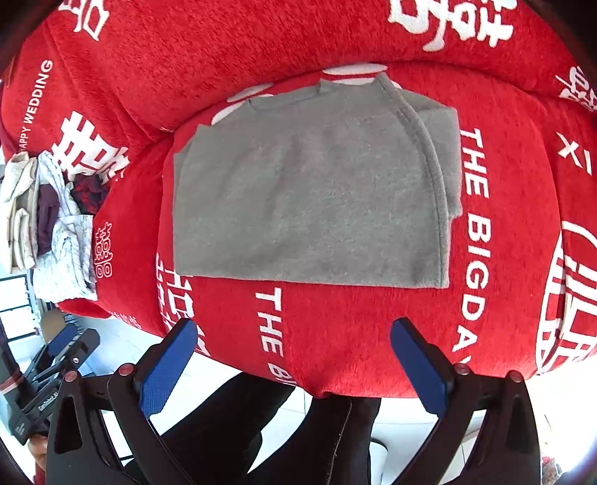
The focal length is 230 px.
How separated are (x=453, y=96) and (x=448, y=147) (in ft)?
0.372

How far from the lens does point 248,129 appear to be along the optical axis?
1.062 feet

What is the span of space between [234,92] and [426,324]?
47.7cm

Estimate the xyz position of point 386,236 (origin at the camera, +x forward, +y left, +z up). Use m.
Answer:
(0.242, -0.104, 0.020)

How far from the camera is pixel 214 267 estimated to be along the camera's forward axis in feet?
1.116

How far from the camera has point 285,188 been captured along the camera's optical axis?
11.02 inches

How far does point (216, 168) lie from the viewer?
0.334m

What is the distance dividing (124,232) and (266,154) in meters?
0.482

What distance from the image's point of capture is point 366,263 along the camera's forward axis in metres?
0.254

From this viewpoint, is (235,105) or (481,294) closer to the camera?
(481,294)

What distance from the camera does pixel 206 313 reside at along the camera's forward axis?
0.377 metres

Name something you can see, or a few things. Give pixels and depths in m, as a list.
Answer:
- red cushion [336, 336]: 0.284 m

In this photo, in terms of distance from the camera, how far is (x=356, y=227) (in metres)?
0.252

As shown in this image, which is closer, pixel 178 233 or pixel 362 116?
pixel 362 116

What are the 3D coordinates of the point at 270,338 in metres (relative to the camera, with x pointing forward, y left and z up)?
(0.326, 0.034, -0.126)

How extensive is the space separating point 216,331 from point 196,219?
0.642ft

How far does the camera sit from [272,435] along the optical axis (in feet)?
3.149

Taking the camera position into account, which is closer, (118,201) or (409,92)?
(409,92)
